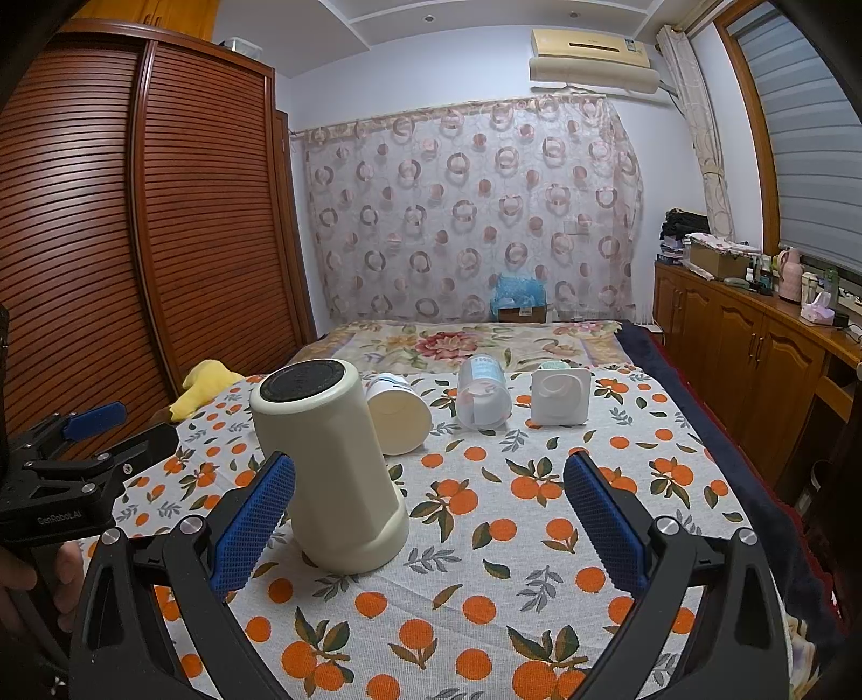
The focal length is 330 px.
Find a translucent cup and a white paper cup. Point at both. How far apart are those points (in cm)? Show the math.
Translucent cup: at (481, 392), depth ≈ 33.8 cm
White paper cup: at (398, 420), depth ≈ 31.3 cm
Offset across the image ≈ 8.7 cm
Depth offset = 33.8 - 31.3 = 2.5 cm
Distance = √(offset across the image² + depth offset²) = √(8.7² + 2.5²) = 9.1 cm
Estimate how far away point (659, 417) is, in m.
0.310
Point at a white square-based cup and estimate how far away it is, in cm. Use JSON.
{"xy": [560, 396], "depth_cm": 32.7}
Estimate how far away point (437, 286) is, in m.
2.250
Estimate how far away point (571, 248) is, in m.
1.934
